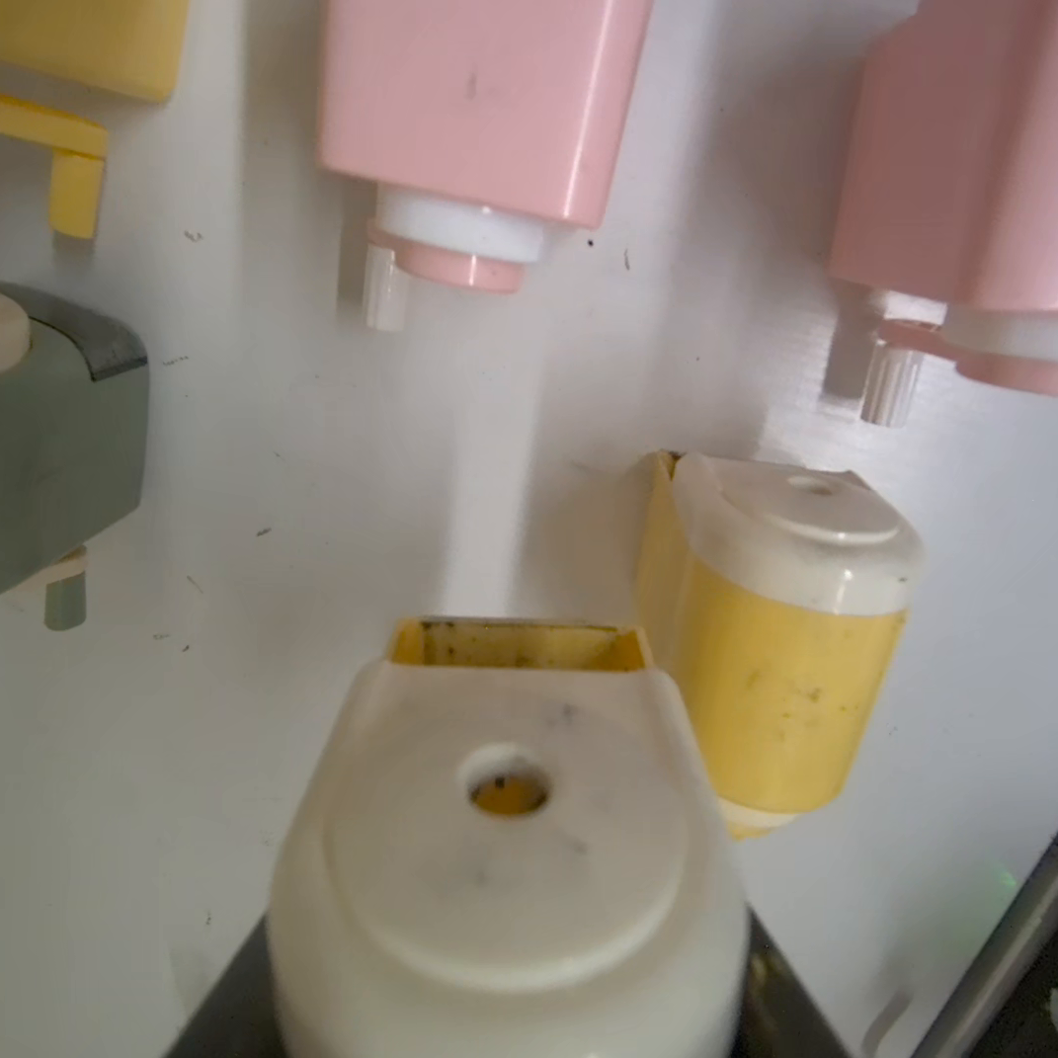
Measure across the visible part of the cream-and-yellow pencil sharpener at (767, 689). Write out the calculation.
Actual size ≈ 7.8 cm
Edge pixels: (751, 835), (792, 466)
Size in pixels = √((792 - 751)² + (835 - 466)²) = 371 px
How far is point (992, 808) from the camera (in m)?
0.236
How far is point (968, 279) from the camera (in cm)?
11.4
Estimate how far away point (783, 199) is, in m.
0.173
